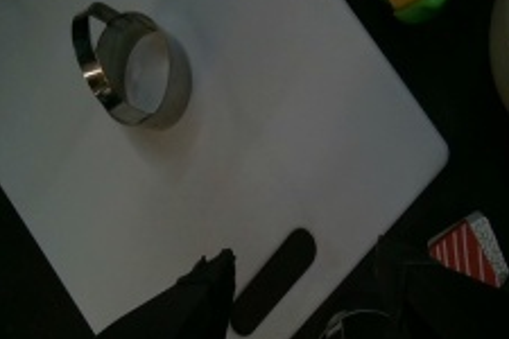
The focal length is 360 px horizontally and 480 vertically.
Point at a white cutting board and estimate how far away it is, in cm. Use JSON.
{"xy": [295, 118], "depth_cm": 25.8}
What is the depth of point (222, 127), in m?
0.27
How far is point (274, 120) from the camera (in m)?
0.26
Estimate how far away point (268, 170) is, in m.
0.26
